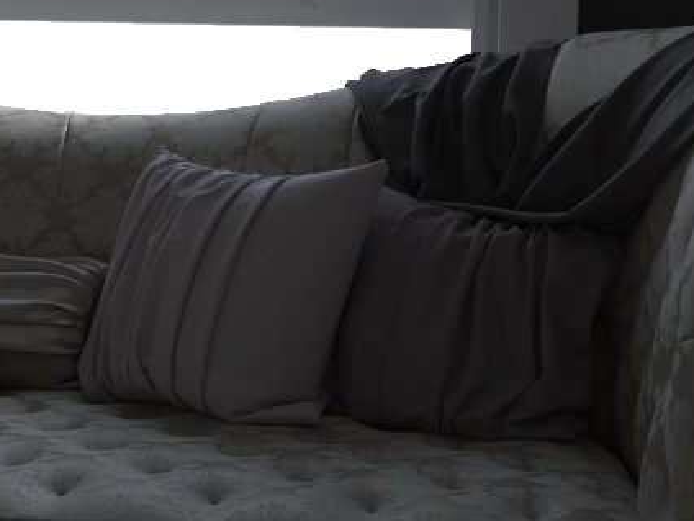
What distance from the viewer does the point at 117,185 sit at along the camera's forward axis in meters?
2.83

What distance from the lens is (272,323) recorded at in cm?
238

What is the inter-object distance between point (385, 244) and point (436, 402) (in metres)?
0.30

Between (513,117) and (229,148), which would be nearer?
(513,117)

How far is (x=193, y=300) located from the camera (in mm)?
2422

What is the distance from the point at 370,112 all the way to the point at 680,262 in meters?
0.88

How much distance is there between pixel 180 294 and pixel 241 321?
0.12 meters

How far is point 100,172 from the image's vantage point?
2.85 m

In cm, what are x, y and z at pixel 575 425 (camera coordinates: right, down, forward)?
(36, 26, 234)

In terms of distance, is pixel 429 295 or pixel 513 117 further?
pixel 513 117

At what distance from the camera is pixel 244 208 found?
2.46 metres

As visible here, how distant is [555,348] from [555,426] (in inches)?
4.8

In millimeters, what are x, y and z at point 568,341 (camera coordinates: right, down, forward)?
(356, 129, 2345)

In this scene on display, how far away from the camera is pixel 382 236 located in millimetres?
2497

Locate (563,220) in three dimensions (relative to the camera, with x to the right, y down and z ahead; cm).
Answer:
(35, -6, 233)

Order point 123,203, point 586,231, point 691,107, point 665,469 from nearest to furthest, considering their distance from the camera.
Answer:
point 665,469 < point 691,107 < point 586,231 < point 123,203

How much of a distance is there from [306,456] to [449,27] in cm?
150

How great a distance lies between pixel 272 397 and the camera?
7.77 ft

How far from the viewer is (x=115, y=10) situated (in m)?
3.43

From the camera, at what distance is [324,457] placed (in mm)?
2135

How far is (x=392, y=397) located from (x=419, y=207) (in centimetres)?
35

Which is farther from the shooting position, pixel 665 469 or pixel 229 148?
pixel 229 148

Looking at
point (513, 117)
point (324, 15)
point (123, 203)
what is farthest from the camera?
point (324, 15)
